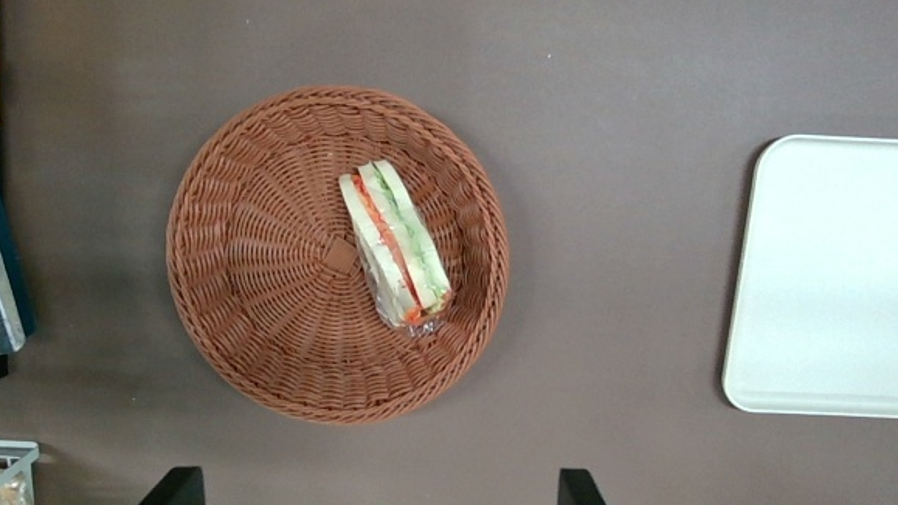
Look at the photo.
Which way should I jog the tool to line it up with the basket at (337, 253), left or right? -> My answer: left.
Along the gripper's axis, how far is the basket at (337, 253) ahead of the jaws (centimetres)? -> 39.5 centimetres or so.
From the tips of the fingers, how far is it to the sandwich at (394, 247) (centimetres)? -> 31.8 centimetres.
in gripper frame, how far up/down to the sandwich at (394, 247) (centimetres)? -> Move 3.0 centimetres up.
